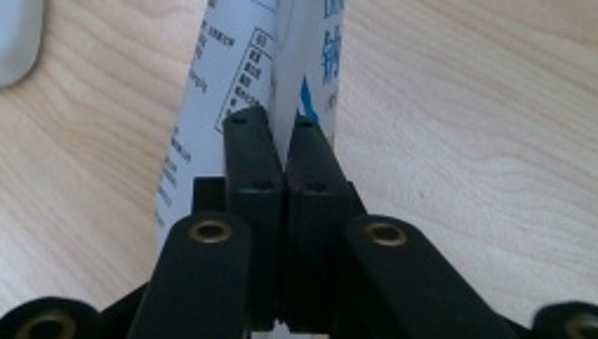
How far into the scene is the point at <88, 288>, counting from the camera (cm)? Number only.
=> 19.8
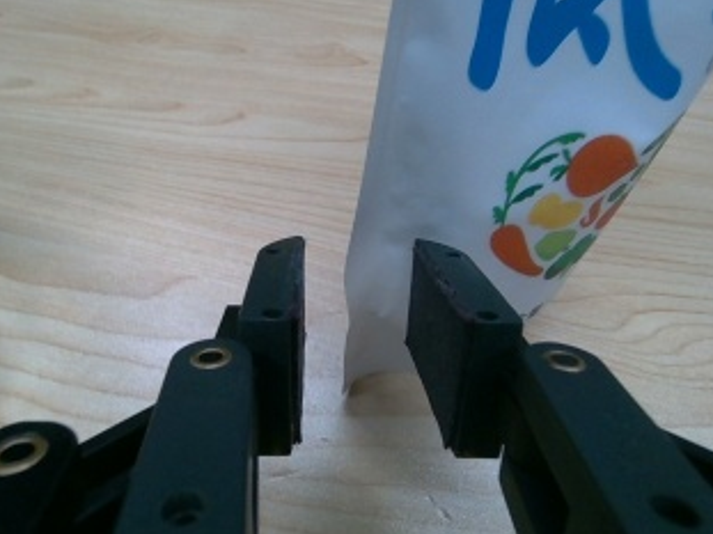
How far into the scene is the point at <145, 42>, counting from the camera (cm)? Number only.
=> 27.2
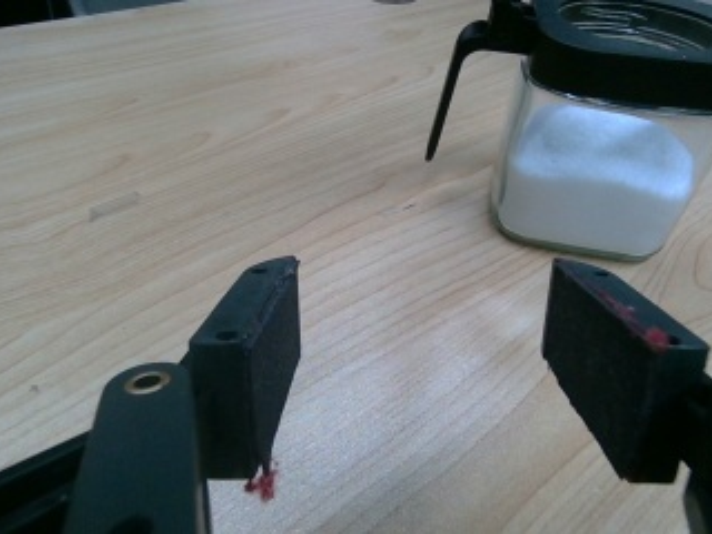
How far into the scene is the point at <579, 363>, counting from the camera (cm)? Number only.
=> 8.7
